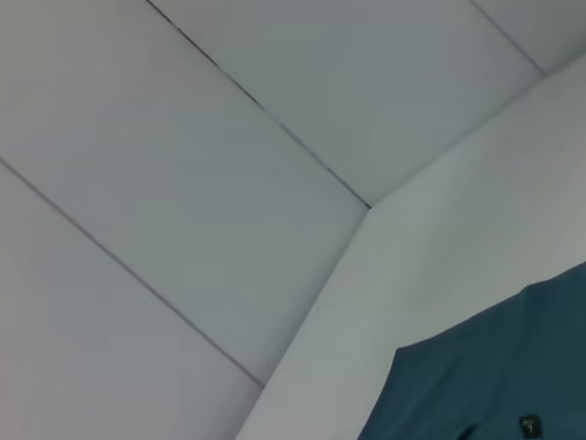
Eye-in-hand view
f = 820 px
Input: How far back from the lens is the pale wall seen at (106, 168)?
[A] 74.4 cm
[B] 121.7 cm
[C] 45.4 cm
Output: B
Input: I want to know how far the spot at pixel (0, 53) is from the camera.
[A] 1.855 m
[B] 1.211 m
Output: B
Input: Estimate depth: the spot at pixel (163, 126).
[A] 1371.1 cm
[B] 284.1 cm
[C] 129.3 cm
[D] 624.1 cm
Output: C
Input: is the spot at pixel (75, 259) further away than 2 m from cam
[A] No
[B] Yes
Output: A
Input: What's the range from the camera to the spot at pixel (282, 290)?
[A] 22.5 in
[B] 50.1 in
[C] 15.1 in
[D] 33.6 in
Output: B
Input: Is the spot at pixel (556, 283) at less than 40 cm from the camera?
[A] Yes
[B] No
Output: B
